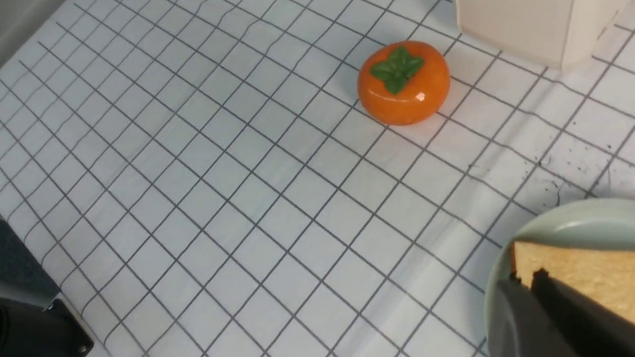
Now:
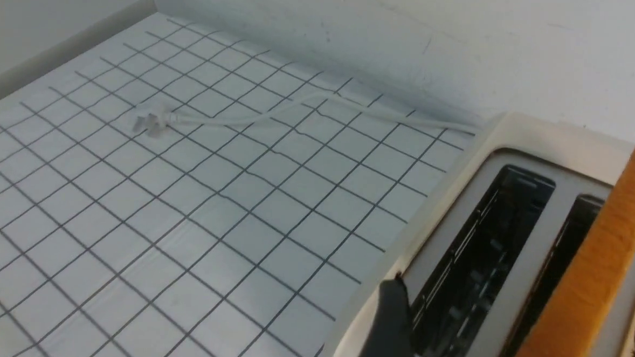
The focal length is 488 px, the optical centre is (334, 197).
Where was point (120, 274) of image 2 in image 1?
out of view
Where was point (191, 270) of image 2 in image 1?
out of view
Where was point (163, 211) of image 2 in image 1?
out of view
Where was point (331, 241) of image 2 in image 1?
out of view
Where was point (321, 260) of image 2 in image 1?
out of view
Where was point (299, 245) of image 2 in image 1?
out of view
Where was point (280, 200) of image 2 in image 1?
out of view
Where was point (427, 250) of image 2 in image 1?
out of view
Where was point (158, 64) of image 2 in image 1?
out of view
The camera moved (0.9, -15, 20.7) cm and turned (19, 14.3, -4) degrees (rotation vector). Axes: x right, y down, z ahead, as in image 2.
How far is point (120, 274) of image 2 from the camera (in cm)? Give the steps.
Match in image 1: out of view, so can't triangulate
Depth ≈ 45.1 cm
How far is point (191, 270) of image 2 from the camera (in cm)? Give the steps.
Match in image 1: out of view, so can't triangulate
Depth ≈ 45.1 cm
